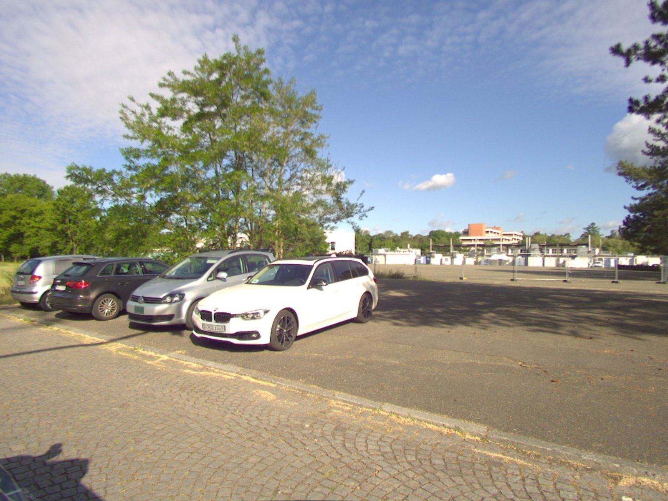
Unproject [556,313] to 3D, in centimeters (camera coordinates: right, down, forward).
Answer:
(519, 144, 1009)

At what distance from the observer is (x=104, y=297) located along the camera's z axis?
9451 millimetres

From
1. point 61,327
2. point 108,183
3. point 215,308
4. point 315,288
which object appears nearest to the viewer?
point 215,308

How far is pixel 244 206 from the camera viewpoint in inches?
595

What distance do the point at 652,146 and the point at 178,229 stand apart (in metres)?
45.1

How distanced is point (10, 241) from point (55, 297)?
75602 mm

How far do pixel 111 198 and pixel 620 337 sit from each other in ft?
53.2

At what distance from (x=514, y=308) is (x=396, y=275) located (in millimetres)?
19894

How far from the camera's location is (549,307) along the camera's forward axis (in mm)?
11029

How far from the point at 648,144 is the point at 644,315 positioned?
40428 mm

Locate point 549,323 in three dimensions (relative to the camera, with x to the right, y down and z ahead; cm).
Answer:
(440, 145, 881)

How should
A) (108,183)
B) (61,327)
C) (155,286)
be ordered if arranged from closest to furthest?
(155,286)
(61,327)
(108,183)

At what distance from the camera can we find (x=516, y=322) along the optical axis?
9.05m

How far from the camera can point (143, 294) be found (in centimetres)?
814

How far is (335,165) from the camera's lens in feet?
77.0

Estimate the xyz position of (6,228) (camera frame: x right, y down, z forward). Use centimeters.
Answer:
(-5302, -337, 6435)

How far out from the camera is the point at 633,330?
8265mm

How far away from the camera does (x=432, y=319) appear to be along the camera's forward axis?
938 cm

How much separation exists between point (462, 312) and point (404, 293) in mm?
4583

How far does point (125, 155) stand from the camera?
15.2 metres

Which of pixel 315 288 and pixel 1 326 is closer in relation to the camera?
pixel 315 288

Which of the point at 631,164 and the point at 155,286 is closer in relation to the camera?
the point at 155,286

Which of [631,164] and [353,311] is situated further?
[631,164]
